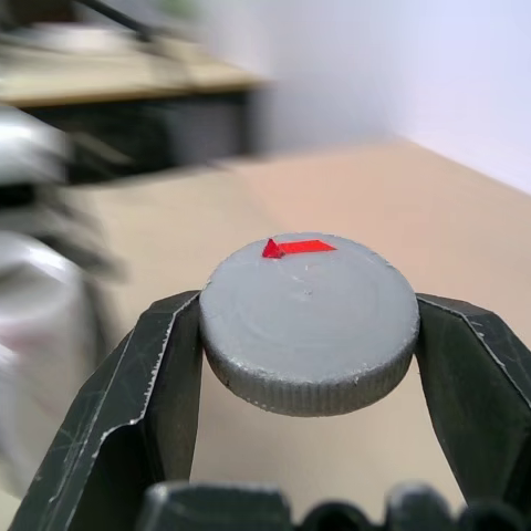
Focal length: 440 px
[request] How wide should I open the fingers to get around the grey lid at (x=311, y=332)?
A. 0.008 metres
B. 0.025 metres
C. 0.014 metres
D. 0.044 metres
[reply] D
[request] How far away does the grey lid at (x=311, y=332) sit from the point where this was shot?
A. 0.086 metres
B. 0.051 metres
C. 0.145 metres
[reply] A
